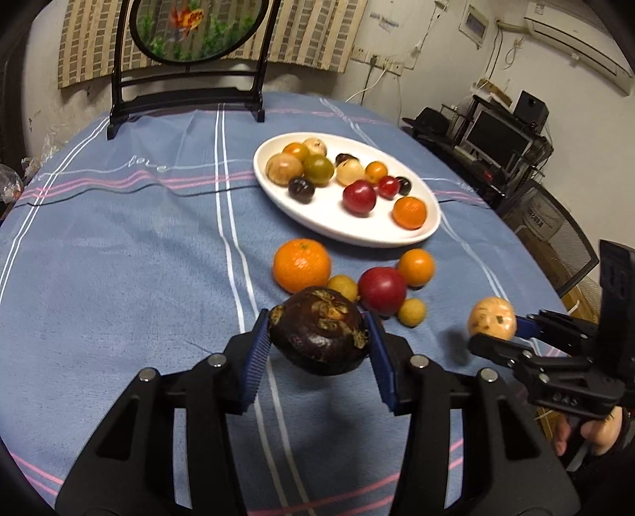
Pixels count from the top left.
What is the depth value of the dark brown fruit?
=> That's 9.7 cm.
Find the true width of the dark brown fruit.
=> Probably around 3.9 cm.
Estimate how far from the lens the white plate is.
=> I'd say 26.4 cm.
